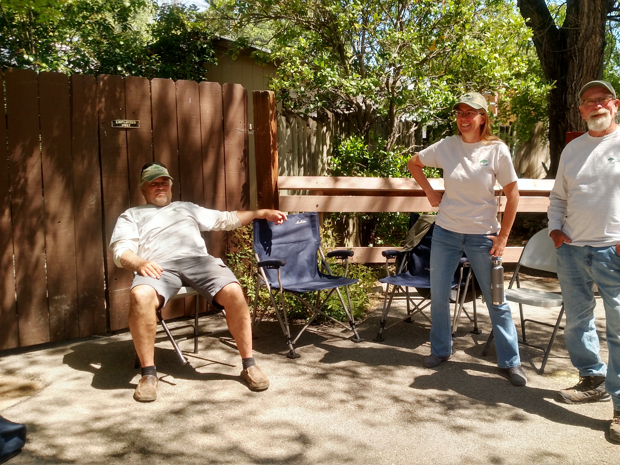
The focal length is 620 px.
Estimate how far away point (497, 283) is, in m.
3.949
